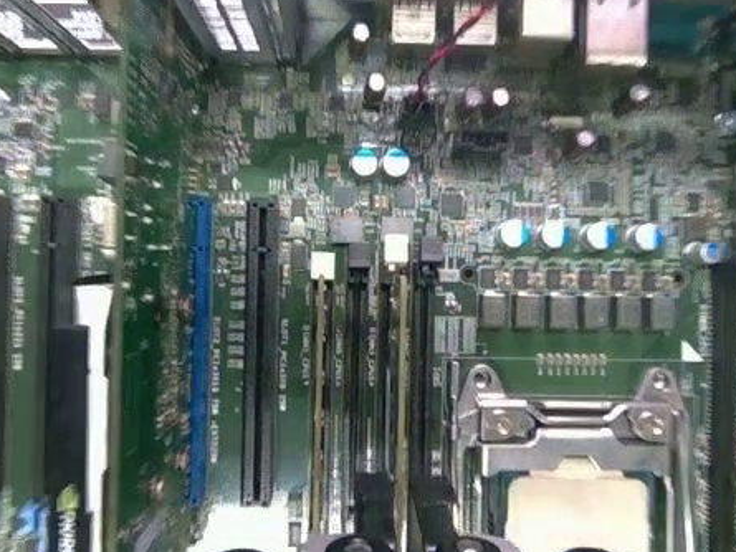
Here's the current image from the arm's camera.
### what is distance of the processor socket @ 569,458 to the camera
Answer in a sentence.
It's roughly 0.200 metres from the lens.

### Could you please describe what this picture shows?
It shows a close view from above of a green computer motherboard with a processor socket, memory slots, expansion slots and many small components.

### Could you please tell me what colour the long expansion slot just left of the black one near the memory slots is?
That expansion slot is blue.

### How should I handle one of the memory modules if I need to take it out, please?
Release the clips, hold it by its edges.

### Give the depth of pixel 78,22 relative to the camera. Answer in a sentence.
The depth is 0.171 metres.

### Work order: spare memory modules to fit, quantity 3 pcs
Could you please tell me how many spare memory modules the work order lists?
The work order lists 3 pcs of spare memory modules.

